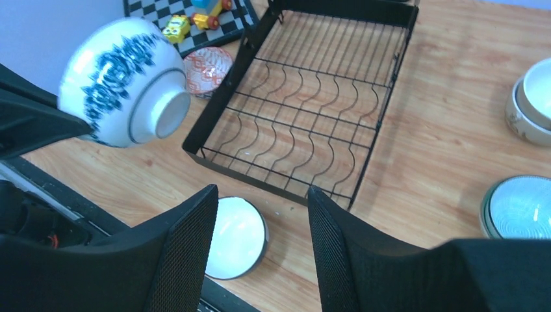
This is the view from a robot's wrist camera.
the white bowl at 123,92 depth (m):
0.203
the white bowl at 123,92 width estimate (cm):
9.0
